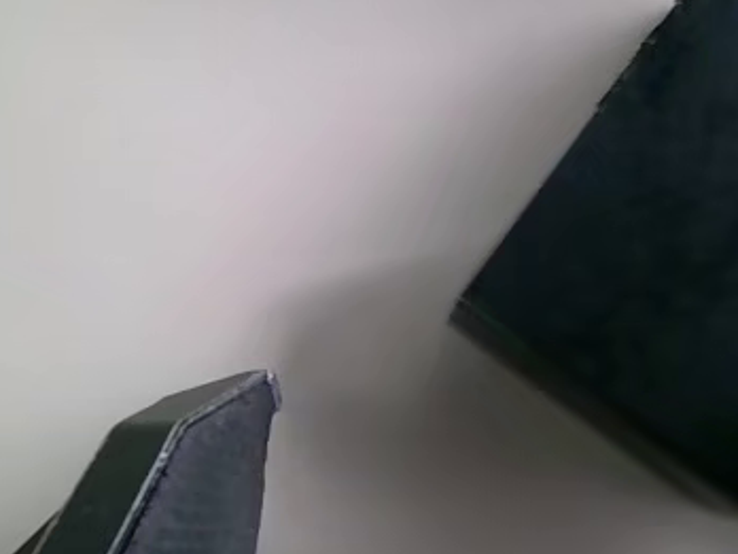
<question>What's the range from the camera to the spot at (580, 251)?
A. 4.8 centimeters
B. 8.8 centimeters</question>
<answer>B</answer>
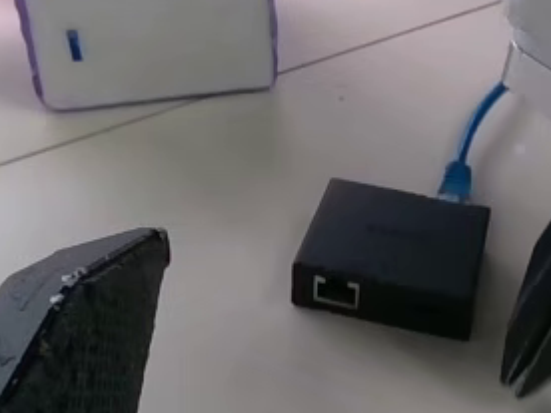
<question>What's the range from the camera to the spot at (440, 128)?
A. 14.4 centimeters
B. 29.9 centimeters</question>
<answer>B</answer>
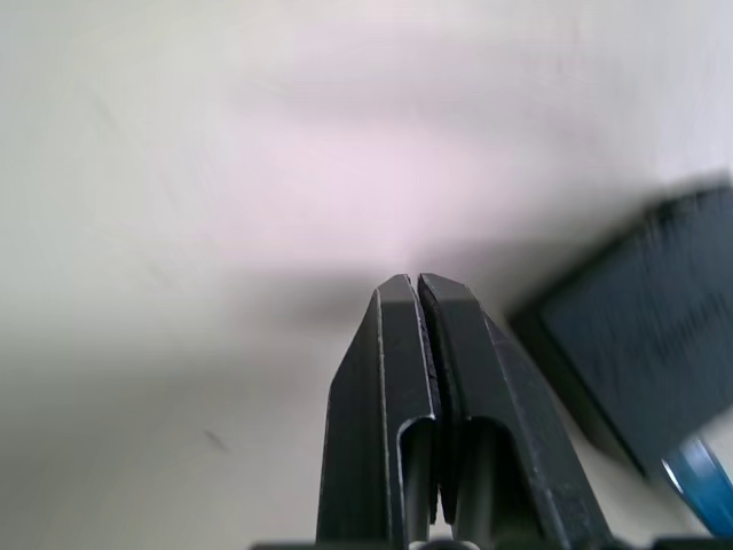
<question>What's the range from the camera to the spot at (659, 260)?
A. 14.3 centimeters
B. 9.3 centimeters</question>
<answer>B</answer>
